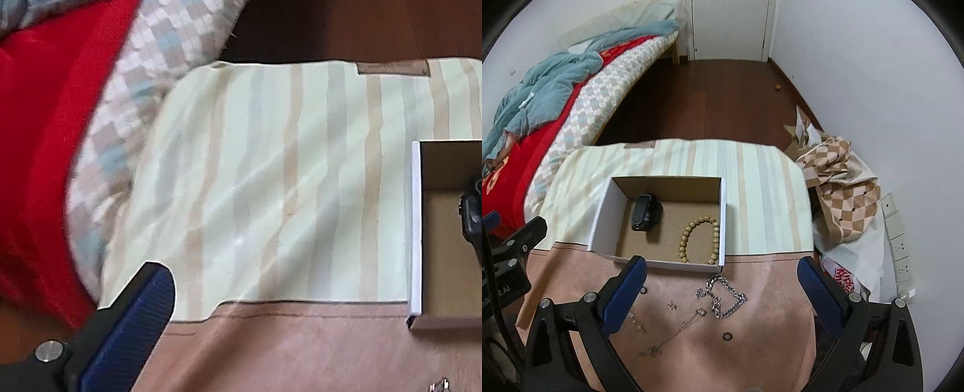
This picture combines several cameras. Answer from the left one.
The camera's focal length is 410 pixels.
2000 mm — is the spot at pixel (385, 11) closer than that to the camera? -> Yes
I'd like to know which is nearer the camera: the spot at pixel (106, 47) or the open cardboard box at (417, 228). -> The open cardboard box at (417, 228)
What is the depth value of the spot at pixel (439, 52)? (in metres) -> 0.922 m
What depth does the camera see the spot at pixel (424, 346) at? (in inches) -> 10.0 in
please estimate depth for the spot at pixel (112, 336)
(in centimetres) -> 8.6 cm
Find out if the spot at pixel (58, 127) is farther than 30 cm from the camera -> Yes
